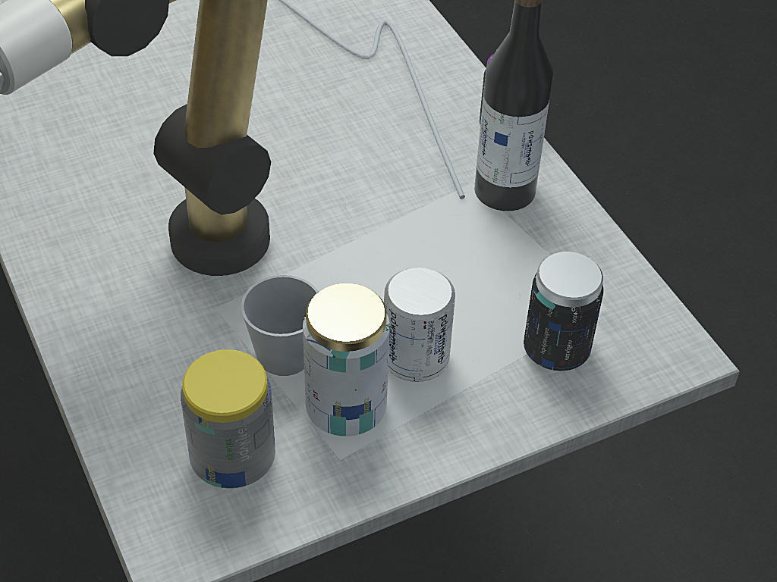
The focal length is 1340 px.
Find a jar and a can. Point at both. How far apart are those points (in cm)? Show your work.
Jar: pixel (228, 418), depth ≈ 126.2 cm
Can: pixel (419, 323), depth ≈ 136.9 cm
Difference in the image plane ≈ 20.2 cm
Depth difference = 136.9 - 126.2 = 10.7 cm
Total distance = sqrt(difference in the image plane^2 + depth difference^2) = sqrt(20.2^2 + 10.7^2) = 22.9 cm
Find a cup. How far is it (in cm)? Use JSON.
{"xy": [278, 316], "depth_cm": 146.6}
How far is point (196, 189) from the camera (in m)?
1.444
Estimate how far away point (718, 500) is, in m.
2.233
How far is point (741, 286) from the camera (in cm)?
256.1
